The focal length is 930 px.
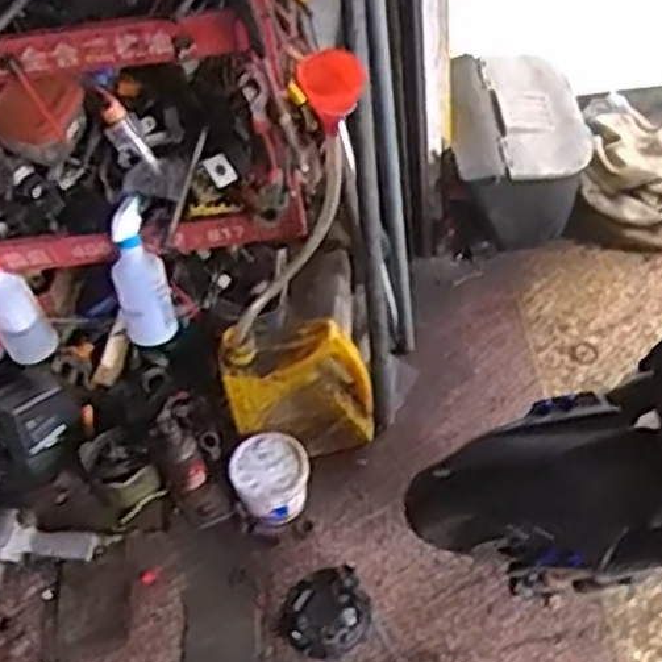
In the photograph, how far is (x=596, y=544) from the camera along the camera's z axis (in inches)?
41.74

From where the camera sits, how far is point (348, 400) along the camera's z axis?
1512 millimetres

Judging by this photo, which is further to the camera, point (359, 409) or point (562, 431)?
point (359, 409)

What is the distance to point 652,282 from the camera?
5.852 feet

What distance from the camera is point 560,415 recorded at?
1116 millimetres

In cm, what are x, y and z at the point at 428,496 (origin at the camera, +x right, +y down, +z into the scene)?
(12.3, 21.0, 117.1)

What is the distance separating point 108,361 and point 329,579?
55.3cm

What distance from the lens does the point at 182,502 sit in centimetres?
154.0

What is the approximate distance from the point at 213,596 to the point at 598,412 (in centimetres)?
69.9

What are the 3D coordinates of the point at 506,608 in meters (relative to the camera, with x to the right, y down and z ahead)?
(0.271, 0.430, 1.419)

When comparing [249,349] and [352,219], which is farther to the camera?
[352,219]

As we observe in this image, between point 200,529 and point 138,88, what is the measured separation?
70.0 cm

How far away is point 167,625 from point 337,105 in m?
0.825

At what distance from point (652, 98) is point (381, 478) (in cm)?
113.0

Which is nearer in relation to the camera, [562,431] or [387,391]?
[562,431]

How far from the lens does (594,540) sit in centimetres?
106.2

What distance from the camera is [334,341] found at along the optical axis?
140.9 cm

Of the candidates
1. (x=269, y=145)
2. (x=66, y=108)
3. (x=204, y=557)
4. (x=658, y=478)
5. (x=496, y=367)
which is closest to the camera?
(x=658, y=478)

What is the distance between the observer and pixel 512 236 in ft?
5.964

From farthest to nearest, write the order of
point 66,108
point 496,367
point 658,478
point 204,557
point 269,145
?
point 496,367 > point 204,557 > point 66,108 > point 269,145 > point 658,478

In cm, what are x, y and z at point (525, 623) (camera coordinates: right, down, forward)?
(29.8, 44.8, 140.2)

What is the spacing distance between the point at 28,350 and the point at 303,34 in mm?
621

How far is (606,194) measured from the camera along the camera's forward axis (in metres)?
1.819
